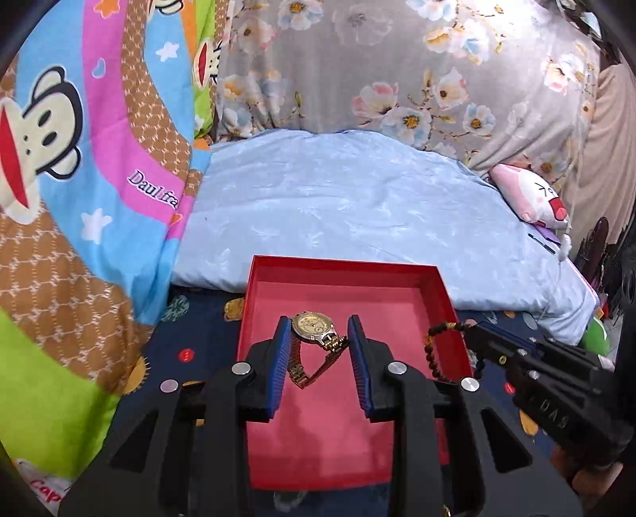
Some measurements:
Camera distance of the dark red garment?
I don't see a dark red garment.
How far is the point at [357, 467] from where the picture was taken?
0.172 meters
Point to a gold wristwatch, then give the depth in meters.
[312, 326], 0.123 meters
